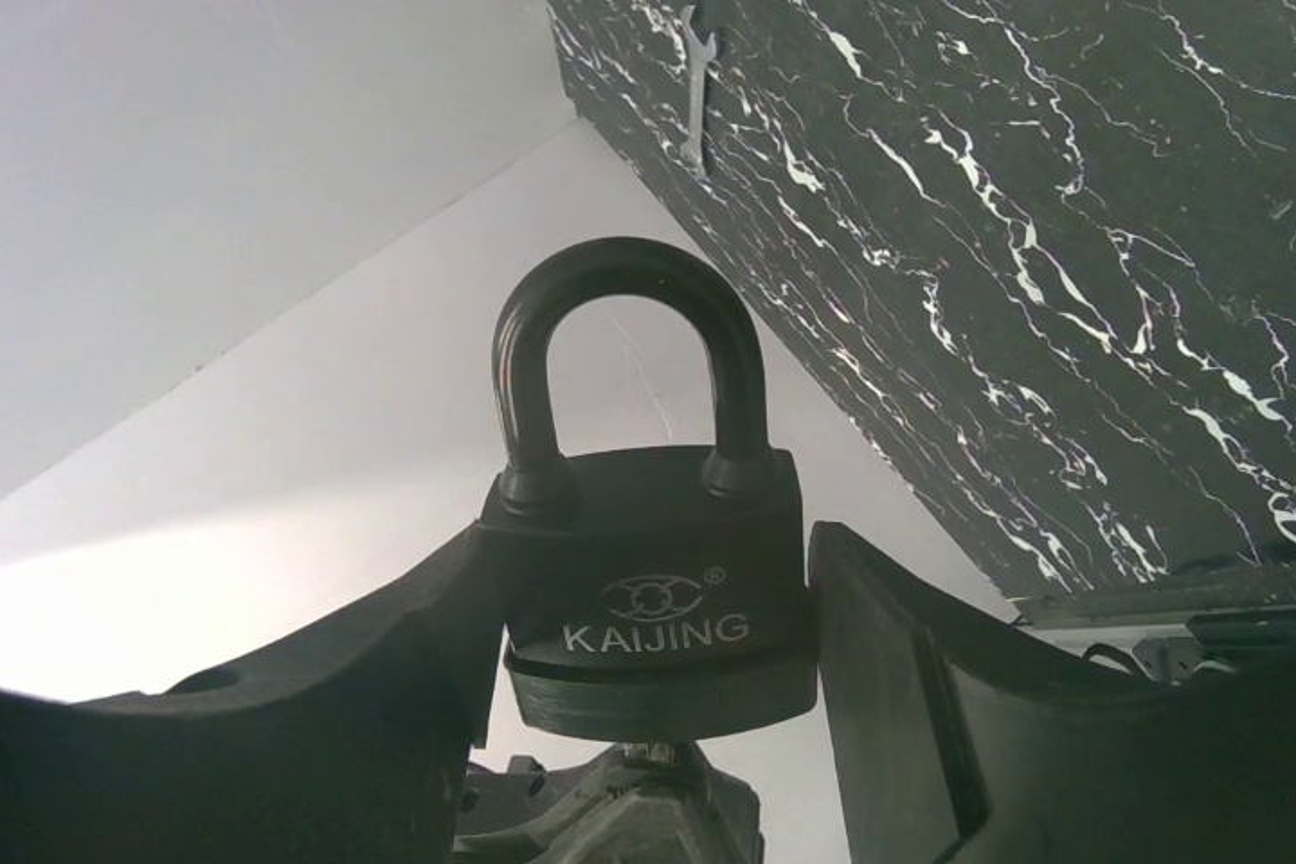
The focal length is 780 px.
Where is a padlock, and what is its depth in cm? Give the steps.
Position in the image: (638, 540)
Opposite edges: (485, 506), (796, 475)
Apparent size = sqrt((796 - 485)^2 + (506 - 475)^2) = 313 px
True size: about 5.6 cm
Distance = focal length * true size / apparent size = 780 * 5.6 / 313 = 14.0 cm
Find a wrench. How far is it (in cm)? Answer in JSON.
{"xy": [697, 49], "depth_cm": 54.9}
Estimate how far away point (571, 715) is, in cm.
14.1
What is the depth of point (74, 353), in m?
0.732
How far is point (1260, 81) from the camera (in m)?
0.254
